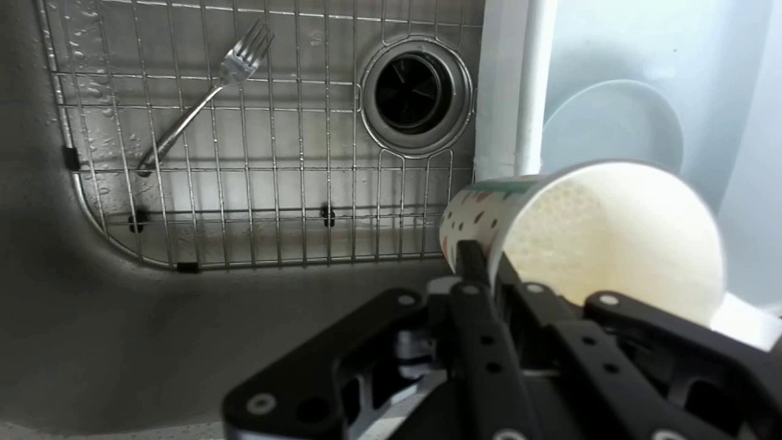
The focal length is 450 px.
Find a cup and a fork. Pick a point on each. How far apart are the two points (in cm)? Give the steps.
Cup: pixel (601, 227), depth ≈ 21.2 cm
Fork: pixel (242, 58), depth ≈ 40.9 cm
Offset in the image plane ≈ 28.1 cm
Depth offset = 40.9 - 21.2 = 19.7 cm
Distance = √(offset in the image plane² + depth offset²) = √(28.1² + 19.7²) = 34.3 cm
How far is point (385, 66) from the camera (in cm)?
46.0
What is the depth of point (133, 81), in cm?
40.8
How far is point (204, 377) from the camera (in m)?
0.35
